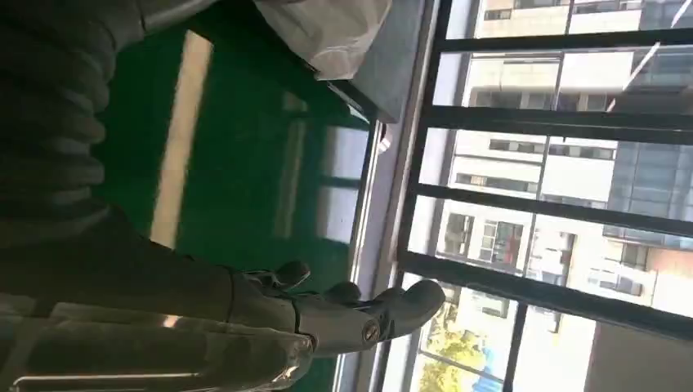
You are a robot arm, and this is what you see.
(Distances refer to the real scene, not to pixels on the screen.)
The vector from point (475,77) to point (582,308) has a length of 114.4 centimetres.
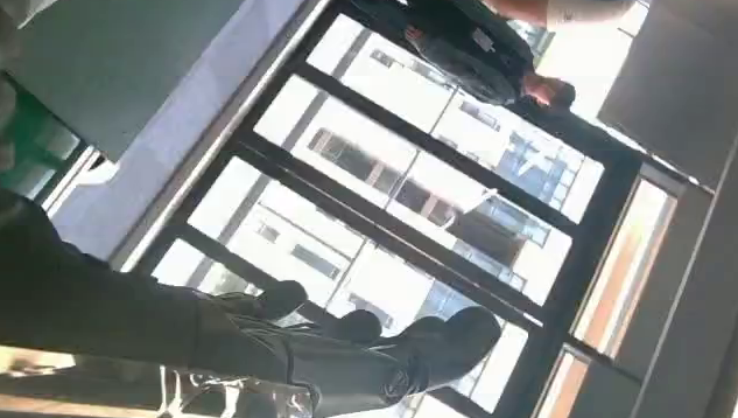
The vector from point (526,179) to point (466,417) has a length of 84.7 centimetres.
